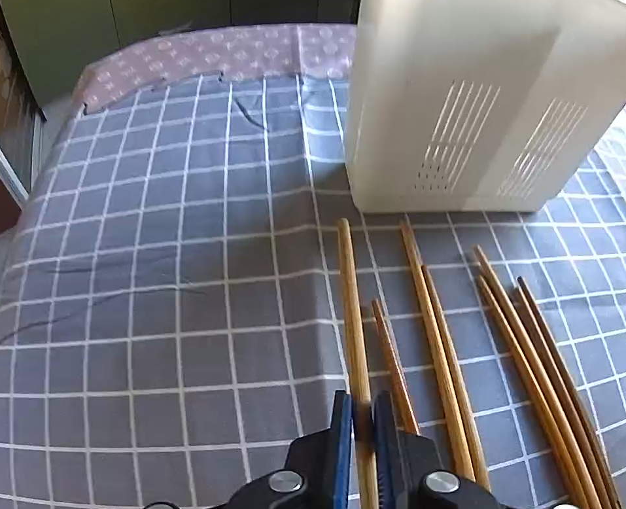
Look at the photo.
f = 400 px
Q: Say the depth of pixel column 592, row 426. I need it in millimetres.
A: 159
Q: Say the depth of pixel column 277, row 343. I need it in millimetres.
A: 187
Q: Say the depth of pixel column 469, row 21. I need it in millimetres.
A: 123
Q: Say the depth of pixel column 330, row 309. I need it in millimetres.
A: 197
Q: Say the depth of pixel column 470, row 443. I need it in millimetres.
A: 157
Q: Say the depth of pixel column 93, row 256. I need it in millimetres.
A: 211
